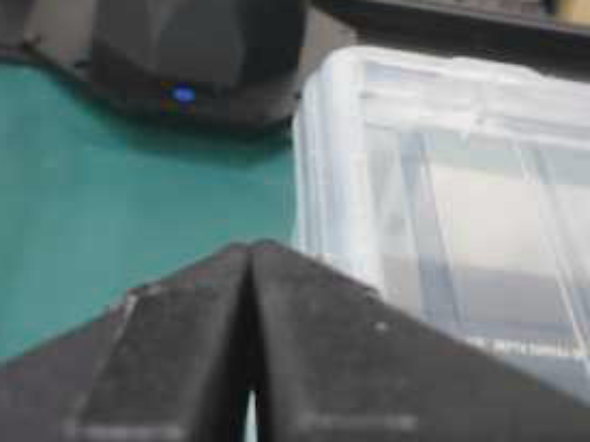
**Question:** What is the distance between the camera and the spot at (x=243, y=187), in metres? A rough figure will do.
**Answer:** 0.63 metres

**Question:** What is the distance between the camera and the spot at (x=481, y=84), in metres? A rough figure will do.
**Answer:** 0.48 metres

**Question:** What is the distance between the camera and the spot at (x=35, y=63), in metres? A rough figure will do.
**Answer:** 0.69 metres

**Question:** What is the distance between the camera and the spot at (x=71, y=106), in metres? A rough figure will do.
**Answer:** 0.66 metres

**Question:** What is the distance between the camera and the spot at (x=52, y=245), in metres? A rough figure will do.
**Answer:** 0.57 metres

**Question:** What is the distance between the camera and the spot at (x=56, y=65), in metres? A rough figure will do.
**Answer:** 0.67 metres

